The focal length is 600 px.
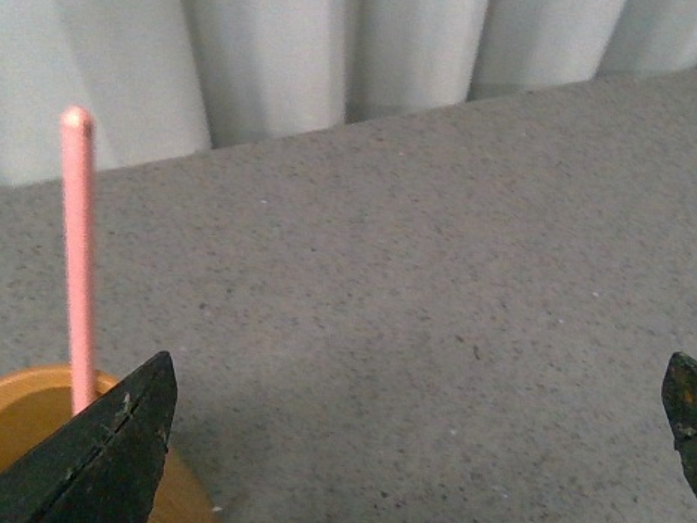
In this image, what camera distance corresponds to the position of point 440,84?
484 mm

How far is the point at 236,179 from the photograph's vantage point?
16.99 inches

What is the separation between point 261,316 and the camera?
0.367 metres

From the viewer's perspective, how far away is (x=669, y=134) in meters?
0.476

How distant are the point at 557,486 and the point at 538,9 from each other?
36.9 centimetres

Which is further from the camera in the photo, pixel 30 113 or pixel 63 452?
pixel 30 113

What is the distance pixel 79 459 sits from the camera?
0.246 feet

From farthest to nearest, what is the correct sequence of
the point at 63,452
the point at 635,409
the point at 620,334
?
the point at 620,334 → the point at 635,409 → the point at 63,452

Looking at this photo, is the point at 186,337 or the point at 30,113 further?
the point at 30,113

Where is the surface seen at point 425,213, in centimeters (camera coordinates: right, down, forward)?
(5.4, -3.4, 41.9)

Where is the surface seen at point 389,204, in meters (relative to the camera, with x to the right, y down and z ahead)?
(0.029, -0.041, 0.423)

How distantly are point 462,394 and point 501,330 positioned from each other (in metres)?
0.051

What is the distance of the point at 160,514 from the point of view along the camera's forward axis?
0.193 metres

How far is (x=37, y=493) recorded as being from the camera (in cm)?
6.9

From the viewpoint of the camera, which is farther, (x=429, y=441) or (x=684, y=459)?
(x=429, y=441)

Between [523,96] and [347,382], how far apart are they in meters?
0.303

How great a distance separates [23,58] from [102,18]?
0.190 ft

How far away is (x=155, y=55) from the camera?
0.376 metres

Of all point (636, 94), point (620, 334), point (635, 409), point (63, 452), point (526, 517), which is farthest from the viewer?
point (636, 94)

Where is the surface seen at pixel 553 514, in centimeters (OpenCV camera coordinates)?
(10.5, 13.0, 30.6)

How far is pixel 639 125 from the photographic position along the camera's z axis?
48.1cm

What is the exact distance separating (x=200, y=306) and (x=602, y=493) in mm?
250

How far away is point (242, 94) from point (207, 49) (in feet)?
0.145
